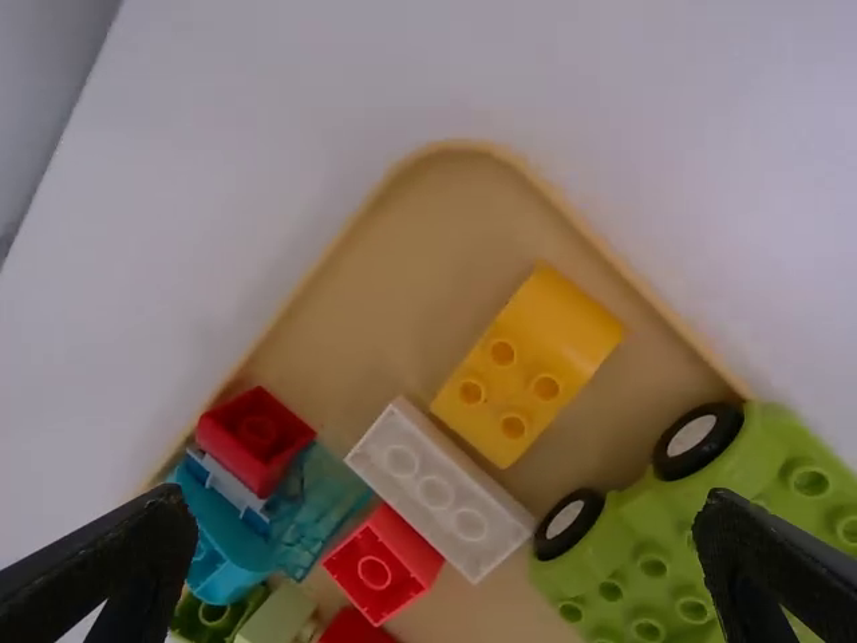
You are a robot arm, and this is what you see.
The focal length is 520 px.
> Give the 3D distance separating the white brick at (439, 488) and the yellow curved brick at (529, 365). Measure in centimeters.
5.8cm.
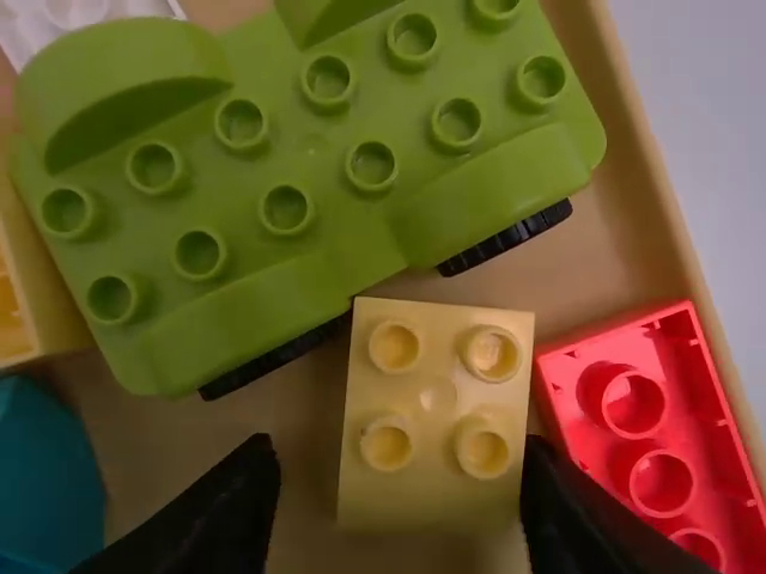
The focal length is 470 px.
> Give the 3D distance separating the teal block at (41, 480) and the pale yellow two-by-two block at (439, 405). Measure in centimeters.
7.4cm.
